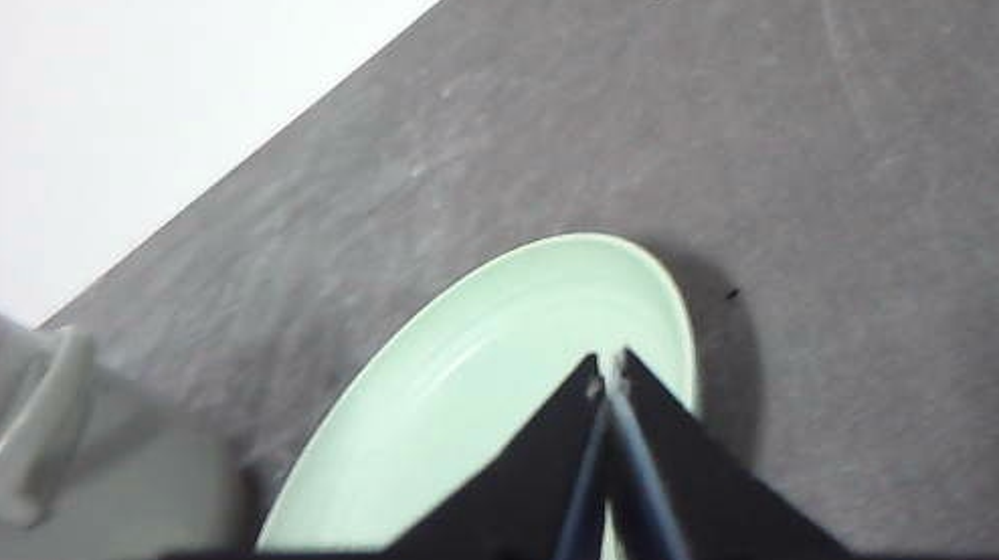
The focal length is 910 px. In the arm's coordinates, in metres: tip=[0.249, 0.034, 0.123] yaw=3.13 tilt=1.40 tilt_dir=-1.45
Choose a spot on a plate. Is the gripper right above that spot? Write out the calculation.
Plate: pixel (474, 417)
Where the gripper would land: below the picture
Error right in the picture: about -0.140 m
Error up in the picture: about 0.148 m
Picture right, in the arm's axes = (cos(yaw), sin(yaw)) = (cos(3.13), sin(3.13)) = (-1.000, 0.012)
Picture up, in the arm's axes = (-sin(yaw), cos(yaw)) = (-0.012, -1.000)
Move = error right * picture right + error up * picture up = -0.140 * (-1.000, 0.012) + 0.148 * (-0.012, -1.000) = (0.138, -0.150) m
New position = tip + move = (0.249, 0.034) + (0.138, -0.150) = (0.387, -0.116) m
Distance to move = sqrt(0.138^2 + (-0.150)^2) = 0.204 m
Lined up (within 0.02 m)? 0.204 >= 0.02, so no
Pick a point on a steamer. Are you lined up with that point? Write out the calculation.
Steamer: pixel (57, 494)
Where the gripper would land: below the picture
Error right in the picture: about -0.246 m
Error up in the picture: about 0.107 m
Picture right, in the arm's axes = (cos(yaw), sin(yaw)) = (cos(3.13), sin(3.13)) = (-1.000, 0.012)
Picture up, in the arm's axes = (-sin(yaw), cos(yaw)) = (-0.012, -1.000)
Move = error right * picture right + error up * picture up = -0.246 * (-1.000, 0.012) + 0.107 * (-0.012, -1.000) = (0.245, -0.110) m
New position = tip + move = (0.249, 0.034) + (0.245, -0.110) = (0.494, -0.076) m
Distance to move = sqrt(0.245^2 + (-0.110)^2) = 0.269 m
Lined up (within 0.02 m)? 0.269 >= 0.02, so no
